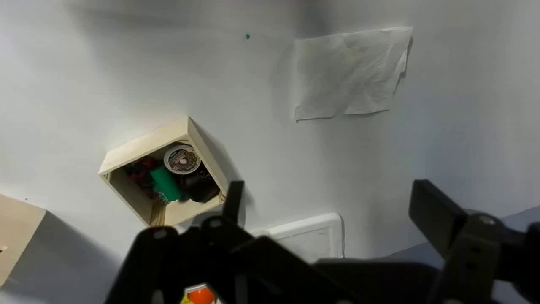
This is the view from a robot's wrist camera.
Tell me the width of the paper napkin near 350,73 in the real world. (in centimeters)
Roughly 13.4 cm.
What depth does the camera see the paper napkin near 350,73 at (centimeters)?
Depth: 48.4 cm.
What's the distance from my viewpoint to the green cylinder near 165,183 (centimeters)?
Maybe 46.8 cm.
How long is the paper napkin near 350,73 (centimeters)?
I'd put the paper napkin near 350,73 at 18.9 cm.
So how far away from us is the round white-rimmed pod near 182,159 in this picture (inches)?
Roughly 17.3 in.
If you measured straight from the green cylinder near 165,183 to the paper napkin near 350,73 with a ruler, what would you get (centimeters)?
It's about 33.1 cm.
